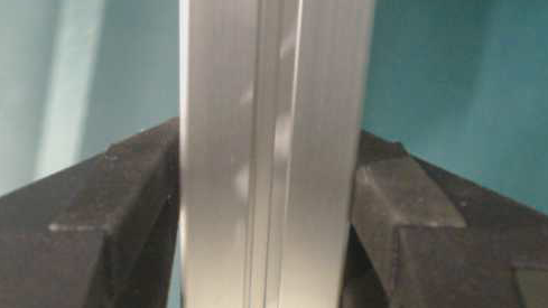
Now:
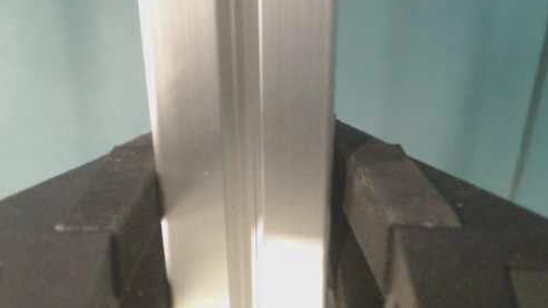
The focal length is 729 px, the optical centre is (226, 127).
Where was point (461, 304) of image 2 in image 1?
on the gripper
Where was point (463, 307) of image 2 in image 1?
on the gripper
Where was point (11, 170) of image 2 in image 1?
out of view
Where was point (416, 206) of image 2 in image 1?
on the gripper
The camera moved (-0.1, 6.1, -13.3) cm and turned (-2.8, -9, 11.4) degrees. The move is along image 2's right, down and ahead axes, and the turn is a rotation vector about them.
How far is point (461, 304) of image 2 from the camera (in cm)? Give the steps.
In image 1: it moves with the camera, so can't triangulate
Depth ≈ 7.4 cm
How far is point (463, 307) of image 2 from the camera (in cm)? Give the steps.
In image 1: it moves with the camera, so can't triangulate
Depth ≈ 7.3 cm
